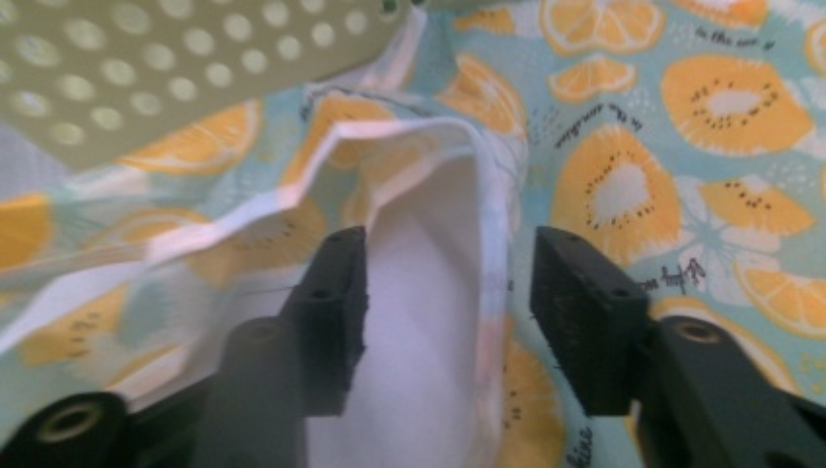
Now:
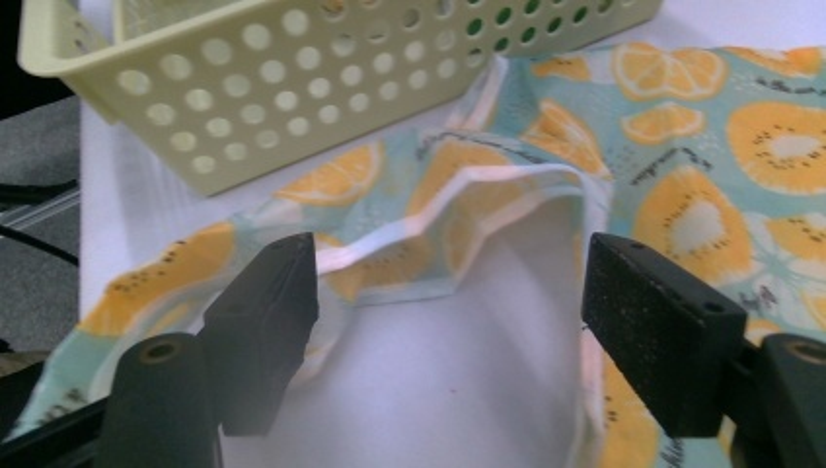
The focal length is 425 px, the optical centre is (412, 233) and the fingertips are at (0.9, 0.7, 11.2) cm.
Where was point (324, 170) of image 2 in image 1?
[186, 133]
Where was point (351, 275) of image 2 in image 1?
[219, 258]
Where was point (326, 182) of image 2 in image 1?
[186, 146]
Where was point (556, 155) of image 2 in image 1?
[464, 113]
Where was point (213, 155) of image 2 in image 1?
[77, 122]
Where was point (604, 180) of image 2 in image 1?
[516, 139]
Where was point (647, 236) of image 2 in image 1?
[568, 205]
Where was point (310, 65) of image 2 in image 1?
[181, 13]
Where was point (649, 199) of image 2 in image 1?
[571, 163]
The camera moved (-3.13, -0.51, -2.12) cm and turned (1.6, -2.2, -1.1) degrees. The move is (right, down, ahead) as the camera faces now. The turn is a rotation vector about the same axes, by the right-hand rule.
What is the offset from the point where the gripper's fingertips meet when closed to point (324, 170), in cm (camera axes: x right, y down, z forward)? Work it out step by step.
Same point in image 1: (186, 133)
Lens distortion: small
Corrected for the turn = (186, 133) rotated by (-1.6, 2.2, 1.1) degrees = (210, 143)
Shift in x = 210 - 324 = -114 px
Pixels from centre = 210 - 412 = -202 px
Depth = (focal length * move right - pixels from centre * move ahead) / shift = (425 * (-3.13) - (-202) * (-2.12)) / (-114) = (-1330.25 - 428.24) / (-114) = -1758.49 / (-114) = 15.4 cm
Right of the camera = (x - centre x) * depth / focal length = (324 - 412) * 15.4 / 425 = -3.2 cm
Down from the camera = (y - centre y) * depth / focal length = (170 - 233) * 15.4 / 425 = -2.3 cm
From the fingertips = (right, down, depth) - fingertips = (-3.2, -2.3, 15.4) - (0.9, 0.7, 11.2) = (-4.1, -3.0, 4.2) cm
If I closed now, would that point be between the fingertips? no
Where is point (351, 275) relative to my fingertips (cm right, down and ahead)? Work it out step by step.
Same point in image 1: (219, 258)
Lens distortion: small
Corrected for the turn = (219, 258) rotated by (-1.6, 2.2, 1.1) degrees = (237, 266)
Shift in x = 237 - 351 = -114 px
Pixels from centre = 237 - 412 = -175 px
Depth = (focal length * move right - pixels from centre * move ahead) / shift = (425 * (-3.13) - (-175) * (-2.12)) / (-114) = (-1330.25 - 371) / (-114) = -1701.25 / (-114) = 14.9 cm
Right of the camera = (x - centre x) * depth / focal length = (351 - 412) * 14.9 / 425 = -2.1 cm
Down from the camera = (y - centre y) * depth / focal length = (275 - 233) * 14.9 / 425 = 1.5 cm
From the fingertips = (right, down, depth) - fingertips = (-2.1, 1.5, 14.9) - (0.9, 0.7, 11.2) = (-3.0, 0.8, 3.7) cm
If I closed now, would that point be between the fingertips? no
